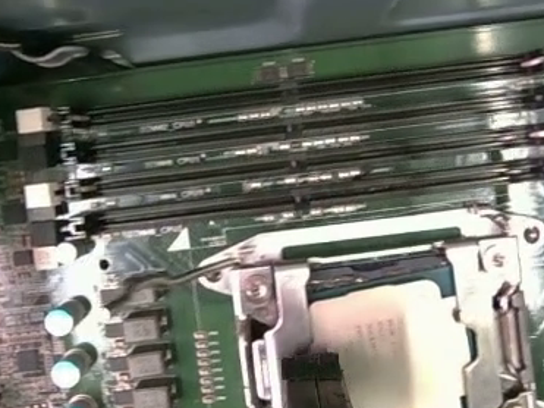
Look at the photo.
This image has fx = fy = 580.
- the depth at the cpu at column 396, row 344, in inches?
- 6.6 inches
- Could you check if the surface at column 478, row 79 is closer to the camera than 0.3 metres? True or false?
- true
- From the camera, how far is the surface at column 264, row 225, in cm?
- 17.2 centimetres
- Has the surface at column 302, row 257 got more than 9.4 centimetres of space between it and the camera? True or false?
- true
